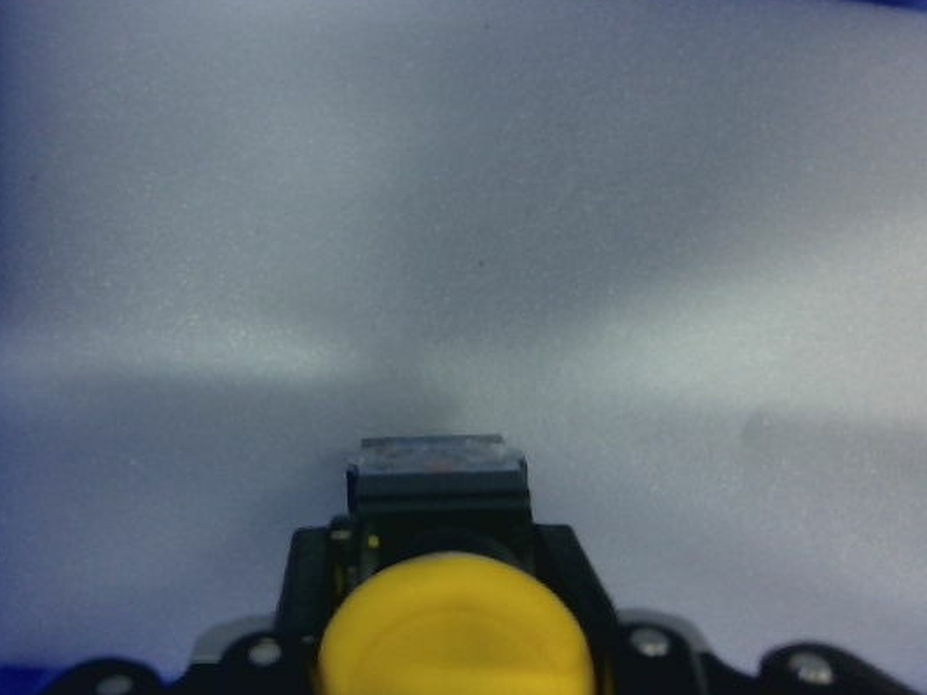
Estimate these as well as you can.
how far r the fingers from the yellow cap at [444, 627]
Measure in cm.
4.5 centimeters
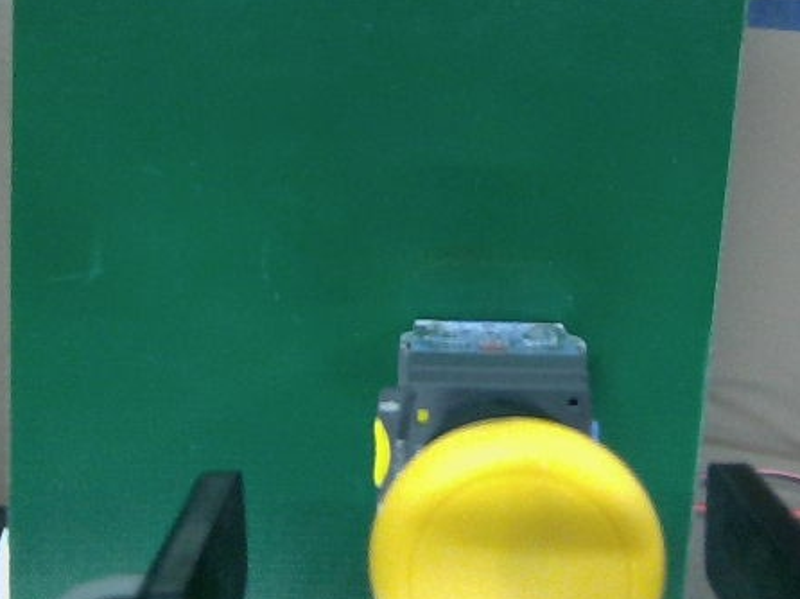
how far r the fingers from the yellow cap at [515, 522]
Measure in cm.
3.1 centimeters
